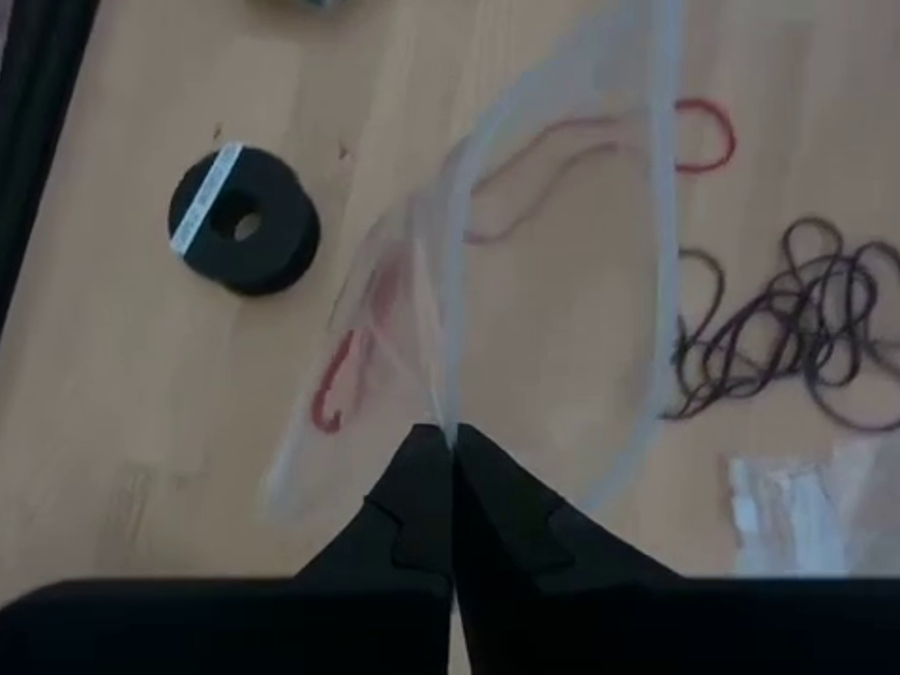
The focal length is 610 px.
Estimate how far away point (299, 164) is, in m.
0.323
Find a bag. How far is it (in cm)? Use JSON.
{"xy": [499, 330], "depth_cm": 30.3}
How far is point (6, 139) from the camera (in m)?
0.320
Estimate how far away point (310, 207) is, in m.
0.293
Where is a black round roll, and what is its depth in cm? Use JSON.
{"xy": [257, 259], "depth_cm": 28.4}
